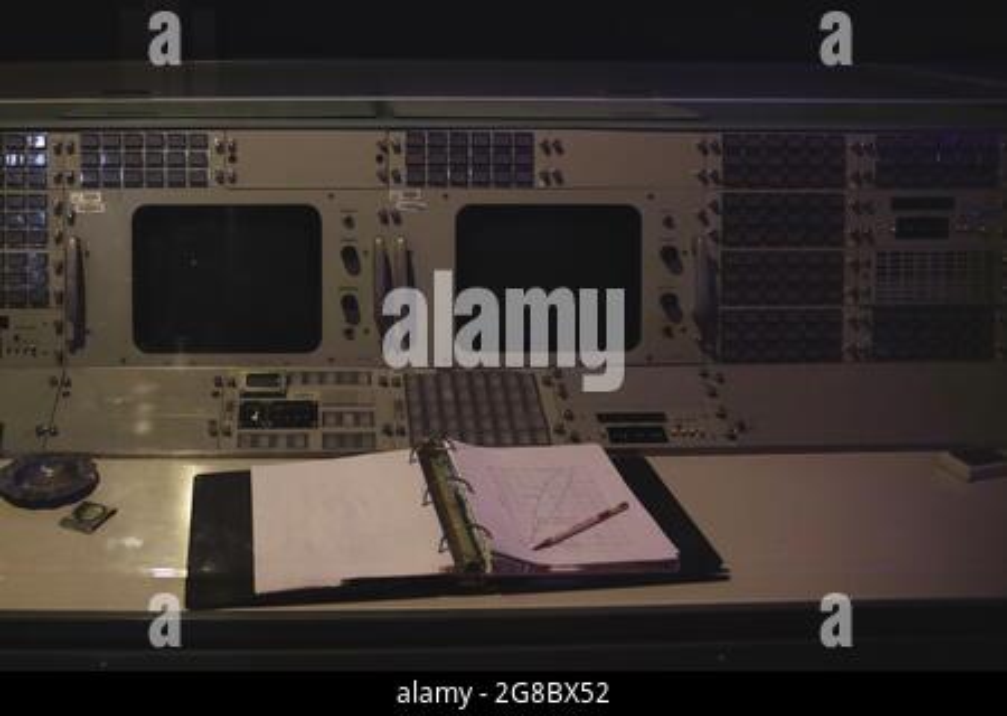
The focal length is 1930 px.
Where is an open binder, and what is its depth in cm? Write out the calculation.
Location: (455, 531)
Opposite edges: (191, 540), (692, 522)
Size in the image = √((692 − 191)² + (540 − 522)²) = 501 px
Physical size ≈ 53.0 cm
Depth = focal length × physical size / size in the image = 1930 × 53.0 / 501 = 204.2 cm
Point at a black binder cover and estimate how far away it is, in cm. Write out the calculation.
Location: (236, 551)
Opposite edges: (191, 556), (710, 547)
Size in the image = √((710 − 191)² + (556 − 547)²) = 519 px
Physical size ≈ 55.7 cm
Depth = focal length × physical size / size in the image = 1930 × 55.7 / 519 = 207.1 cm
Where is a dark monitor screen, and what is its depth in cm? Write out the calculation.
Location: (227, 278)
Opposite edges: (133, 278), (321, 280)
Size in the image = √((321 − 133)² + (280 − 278)²) = 188 px
Physical size ≈ 23.5 cm
Depth = focal length × physical size / size in the image = 1930 × 23.5 / 188 = 241.2 cm
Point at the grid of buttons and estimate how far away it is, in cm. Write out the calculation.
Location: (477, 408)
Opposite edges: (406, 399), (542, 415)
Size in the image = √((542 − 406)² + (415 − 399)²) = 137 px
Physical size ≈ 16.8 cm
Depth = focal length × physical size / size in the image = 1930 × 16.8 / 137 = 236.7 cm
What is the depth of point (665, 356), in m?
2.443
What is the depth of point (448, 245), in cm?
242.0
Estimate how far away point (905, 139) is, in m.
2.445
